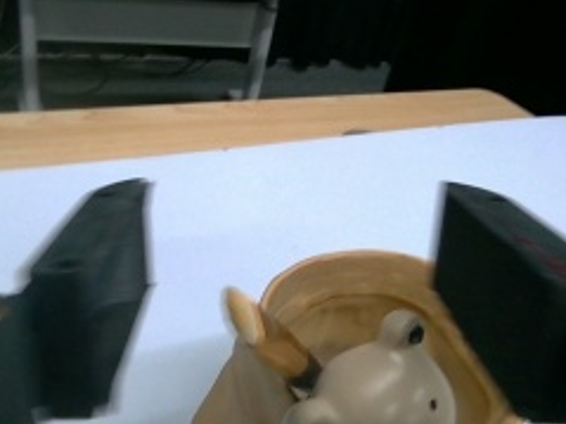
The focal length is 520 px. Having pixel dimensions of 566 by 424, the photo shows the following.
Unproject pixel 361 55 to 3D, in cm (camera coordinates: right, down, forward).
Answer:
(34.8, -70.7, 233.3)

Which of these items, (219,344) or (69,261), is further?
(219,344)

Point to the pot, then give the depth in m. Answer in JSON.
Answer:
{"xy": [344, 271], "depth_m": 0.165}

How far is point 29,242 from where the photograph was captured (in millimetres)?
236

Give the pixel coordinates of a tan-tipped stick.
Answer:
(261, 330)

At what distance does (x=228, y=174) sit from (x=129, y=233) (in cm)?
23.3

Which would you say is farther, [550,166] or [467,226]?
[550,166]

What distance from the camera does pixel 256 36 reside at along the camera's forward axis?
169.9 centimetres

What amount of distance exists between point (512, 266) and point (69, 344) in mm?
66

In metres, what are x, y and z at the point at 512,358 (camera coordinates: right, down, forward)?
(0.035, 0.022, 0.082)

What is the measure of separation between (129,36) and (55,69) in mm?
431

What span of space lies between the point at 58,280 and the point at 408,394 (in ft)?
0.21

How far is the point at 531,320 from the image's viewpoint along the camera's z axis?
7.7 cm

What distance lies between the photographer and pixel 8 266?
0.729ft

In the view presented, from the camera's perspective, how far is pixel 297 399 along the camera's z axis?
0.11 metres

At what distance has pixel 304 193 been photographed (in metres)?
0.32

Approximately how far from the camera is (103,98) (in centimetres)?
173.7

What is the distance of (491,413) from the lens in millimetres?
149

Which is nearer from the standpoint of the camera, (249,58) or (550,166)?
(550,166)
